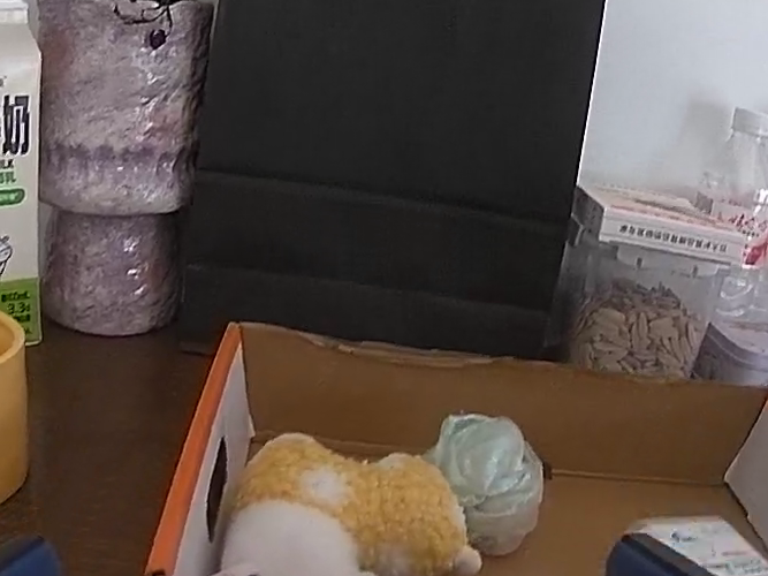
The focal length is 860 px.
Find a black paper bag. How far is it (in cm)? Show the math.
Position in the image: (397, 113)
Edge pixels: (212, 43), (588, 101)
Size in pixels = sqrt((588 - 212)^2 + (101 - 43)^2) = 380 px
Actual size ≈ 25.0 cm
Depth = focal length * actual size / size in pixels = 860 * 25.0 / 380 = 56.6 cm
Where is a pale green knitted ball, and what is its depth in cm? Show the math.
Position in the image: (487, 477)
Edge pixels: (458, 414), (525, 538)
Size in pixels = sqrt((525 - 458)^2 + (538 - 414)^2) = 141 px
Actual size ≈ 6.9 cm
Depth = focal length * actual size / size in pixels = 860 * 6.9 / 141 = 42.1 cm
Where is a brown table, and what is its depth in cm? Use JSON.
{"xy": [96, 459], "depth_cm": 45.2}
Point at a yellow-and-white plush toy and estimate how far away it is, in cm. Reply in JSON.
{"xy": [340, 516], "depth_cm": 34.4}
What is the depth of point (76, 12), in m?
0.52
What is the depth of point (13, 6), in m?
0.52
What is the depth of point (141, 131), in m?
0.55
